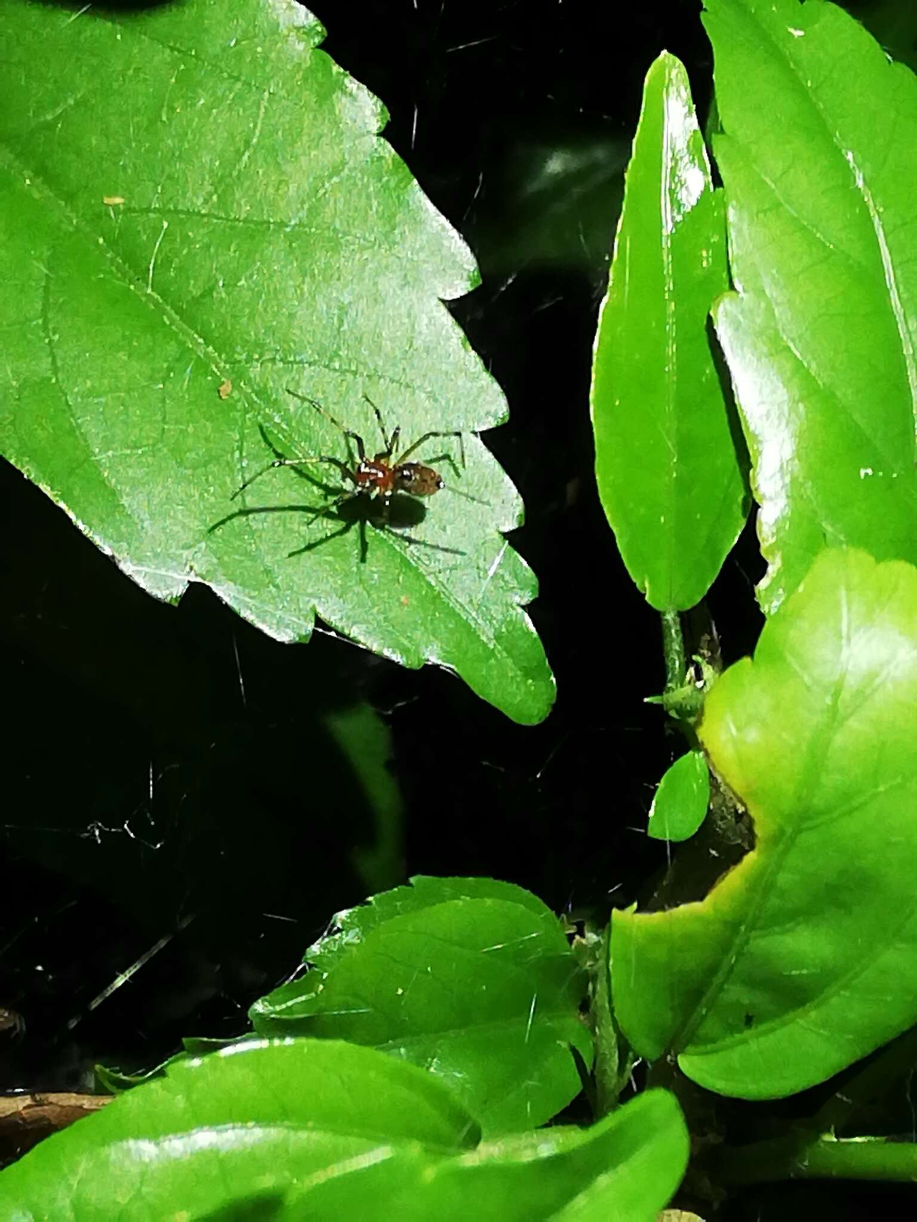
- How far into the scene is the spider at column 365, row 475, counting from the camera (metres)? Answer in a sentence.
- The z-distance from the camera to the spider at column 365, row 475 is 0.123 m.
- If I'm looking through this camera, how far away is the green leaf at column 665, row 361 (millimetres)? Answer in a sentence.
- The z-distance from the camera to the green leaf at column 665, row 361 is 112 mm.
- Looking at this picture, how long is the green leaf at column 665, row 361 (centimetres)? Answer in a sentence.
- Lengthwise, the green leaf at column 665, row 361 comes in at around 3.6 cm.
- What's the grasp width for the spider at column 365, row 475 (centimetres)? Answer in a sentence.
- The spider at column 365, row 475 has a width of 1.2 cm.
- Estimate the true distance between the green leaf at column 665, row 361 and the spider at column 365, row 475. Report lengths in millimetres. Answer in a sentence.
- From the green leaf at column 665, row 361 to the spider at column 365, row 475 it is 24 mm.
